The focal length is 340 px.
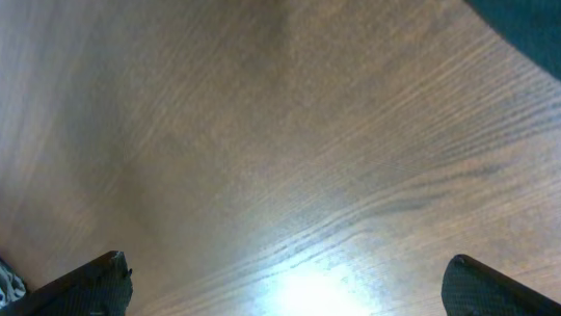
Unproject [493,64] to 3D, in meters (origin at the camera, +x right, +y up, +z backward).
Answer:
(0.115, 0.050, -0.177)

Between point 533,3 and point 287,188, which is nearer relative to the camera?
point 533,3

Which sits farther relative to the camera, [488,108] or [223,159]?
[223,159]

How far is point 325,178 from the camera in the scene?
25.5 cm

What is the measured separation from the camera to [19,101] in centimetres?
39.0

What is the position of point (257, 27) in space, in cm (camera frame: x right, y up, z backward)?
(-1.6, 8.8, -22.5)

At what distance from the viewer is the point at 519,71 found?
0.569 feet

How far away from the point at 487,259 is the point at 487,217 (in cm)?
3.4

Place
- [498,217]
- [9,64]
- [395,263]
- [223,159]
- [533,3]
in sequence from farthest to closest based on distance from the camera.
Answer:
1. [9,64]
2. [223,159]
3. [395,263]
4. [498,217]
5. [533,3]

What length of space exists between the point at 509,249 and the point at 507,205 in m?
0.035

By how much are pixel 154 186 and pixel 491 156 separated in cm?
29.9

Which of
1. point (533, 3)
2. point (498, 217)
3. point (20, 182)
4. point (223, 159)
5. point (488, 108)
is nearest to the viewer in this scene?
point (533, 3)

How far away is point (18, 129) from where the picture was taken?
1.372ft

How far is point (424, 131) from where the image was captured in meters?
0.209

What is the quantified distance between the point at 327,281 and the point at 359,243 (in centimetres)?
5.7

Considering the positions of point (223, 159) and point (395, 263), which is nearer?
point (395, 263)

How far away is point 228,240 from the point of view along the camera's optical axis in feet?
1.105

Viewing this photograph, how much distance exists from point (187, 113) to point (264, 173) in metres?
0.082

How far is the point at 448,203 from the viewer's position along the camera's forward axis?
223 mm

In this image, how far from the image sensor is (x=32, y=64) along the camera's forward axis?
1.144 feet

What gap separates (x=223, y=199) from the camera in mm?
313

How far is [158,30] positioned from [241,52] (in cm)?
7.5

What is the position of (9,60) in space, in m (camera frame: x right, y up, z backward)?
(-0.294, 0.105, -0.364)
